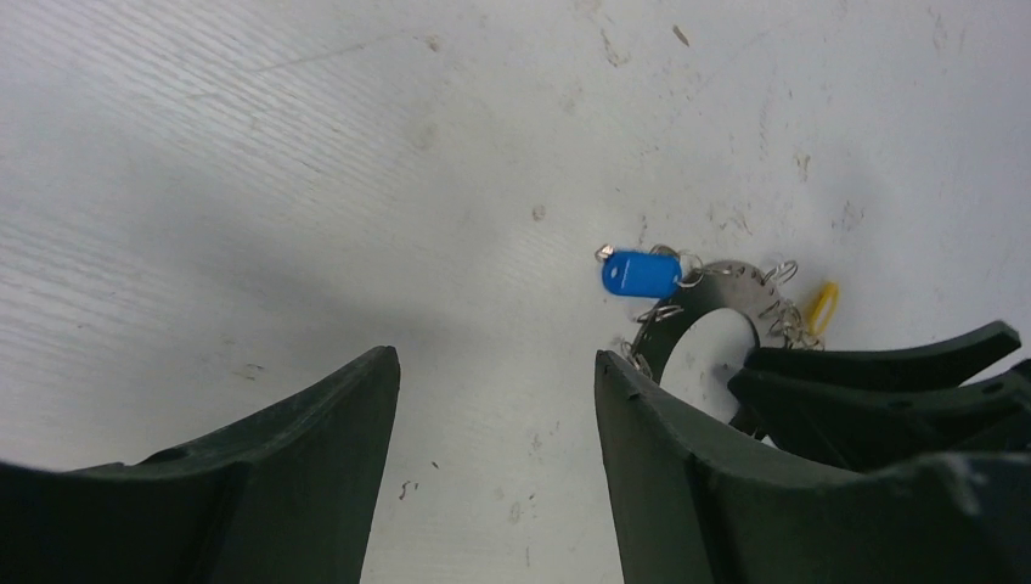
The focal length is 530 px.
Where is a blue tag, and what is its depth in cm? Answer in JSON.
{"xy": [642, 274], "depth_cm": 25.5}
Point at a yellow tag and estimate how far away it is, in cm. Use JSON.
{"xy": [824, 304], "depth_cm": 34.7}
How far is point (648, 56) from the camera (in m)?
0.236
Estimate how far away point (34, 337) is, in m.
0.149
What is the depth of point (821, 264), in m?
0.344
